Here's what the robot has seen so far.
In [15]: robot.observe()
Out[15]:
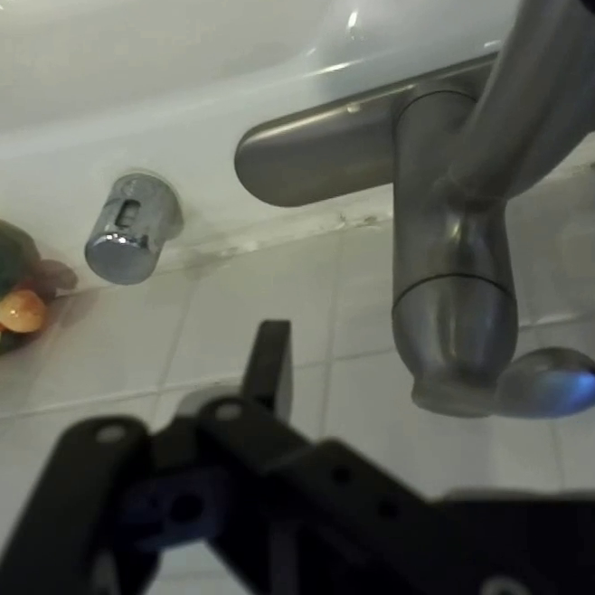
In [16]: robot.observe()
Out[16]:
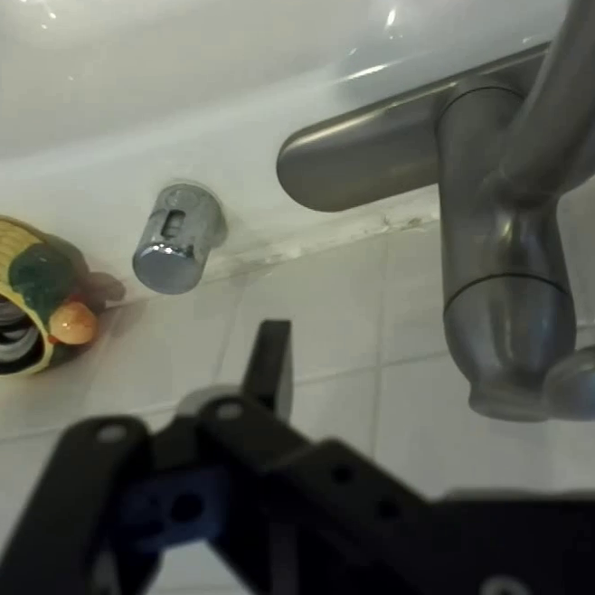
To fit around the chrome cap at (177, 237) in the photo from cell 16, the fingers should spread 4.1 cm.
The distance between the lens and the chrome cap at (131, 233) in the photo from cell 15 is 38.2 cm.
